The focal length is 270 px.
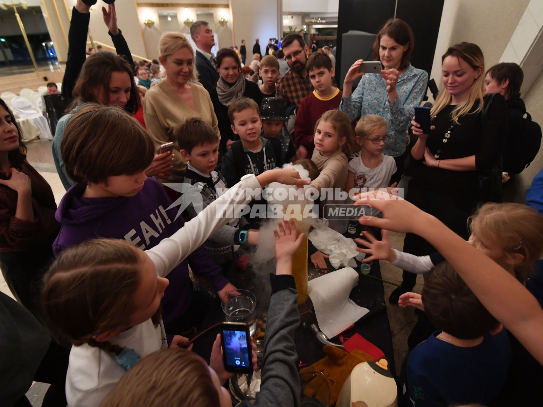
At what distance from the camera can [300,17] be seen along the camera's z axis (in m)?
19.6

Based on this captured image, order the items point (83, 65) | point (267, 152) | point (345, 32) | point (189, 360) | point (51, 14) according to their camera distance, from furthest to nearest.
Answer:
point (51, 14), point (345, 32), point (267, 152), point (83, 65), point (189, 360)

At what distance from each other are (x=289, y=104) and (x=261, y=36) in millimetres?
14240

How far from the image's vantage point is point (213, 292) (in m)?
1.69

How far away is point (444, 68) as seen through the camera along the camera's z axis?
188cm

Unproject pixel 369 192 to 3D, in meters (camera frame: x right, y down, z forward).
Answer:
(0.36, -0.04, 1.00)

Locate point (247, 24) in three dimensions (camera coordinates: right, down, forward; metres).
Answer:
(-1.25, -9.52, 14.65)

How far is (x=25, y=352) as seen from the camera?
1081 mm

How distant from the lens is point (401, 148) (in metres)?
2.43

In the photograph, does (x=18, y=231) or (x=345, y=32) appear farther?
(x=345, y=32)

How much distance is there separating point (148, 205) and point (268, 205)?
702mm

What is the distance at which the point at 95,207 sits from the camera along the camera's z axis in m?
1.15

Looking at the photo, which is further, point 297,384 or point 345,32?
point 345,32

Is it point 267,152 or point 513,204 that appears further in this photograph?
point 267,152

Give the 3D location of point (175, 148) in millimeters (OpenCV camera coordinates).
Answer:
(-773, -451, 2263)

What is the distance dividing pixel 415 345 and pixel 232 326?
1.07 meters

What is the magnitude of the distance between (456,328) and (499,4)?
14.3 ft

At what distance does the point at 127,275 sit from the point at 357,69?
7.51 ft

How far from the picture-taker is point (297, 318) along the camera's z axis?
0.94 m

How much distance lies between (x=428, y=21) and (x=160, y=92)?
4.72 meters

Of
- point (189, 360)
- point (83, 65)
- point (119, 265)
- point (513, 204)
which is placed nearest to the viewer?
point (189, 360)

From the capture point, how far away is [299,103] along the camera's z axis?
3437mm

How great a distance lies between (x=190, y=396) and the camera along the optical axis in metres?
0.61
